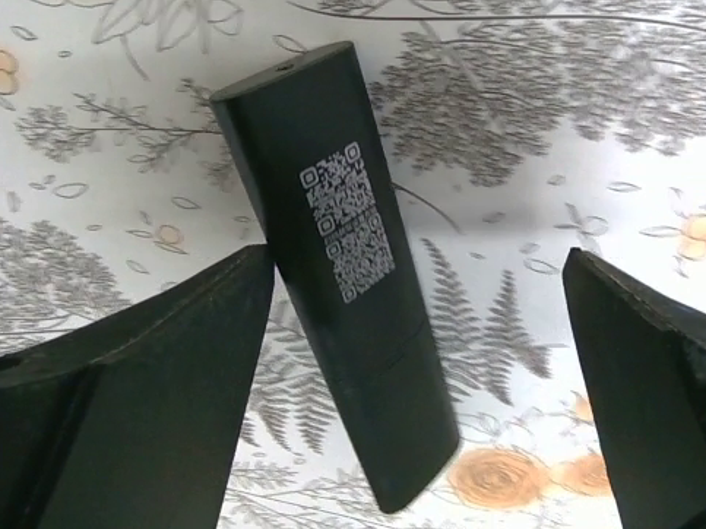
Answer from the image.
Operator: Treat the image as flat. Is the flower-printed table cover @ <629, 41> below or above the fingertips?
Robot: above
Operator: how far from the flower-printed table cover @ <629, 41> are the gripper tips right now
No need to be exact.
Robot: 77 millimetres
